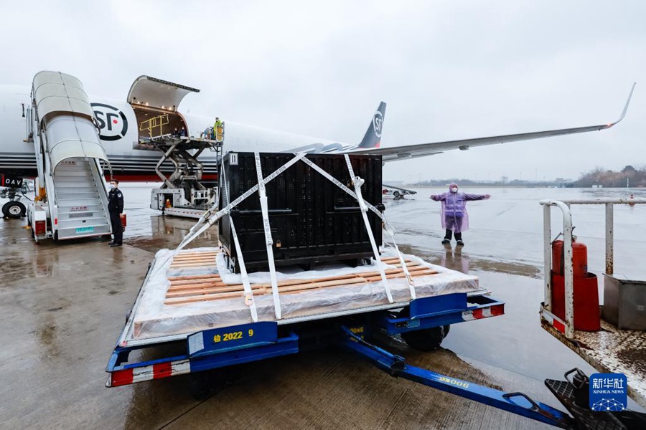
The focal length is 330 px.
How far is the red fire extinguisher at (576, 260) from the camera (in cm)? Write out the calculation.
Opposite edges: (575, 241), (575, 276)
Real span ≈ 24.0 cm
Span in pixels = 276 − 241 = 35 px
Distance = focal length × real span ÷ span in pixels = 330 × 24.0 ÷ 35 = 226.3 cm
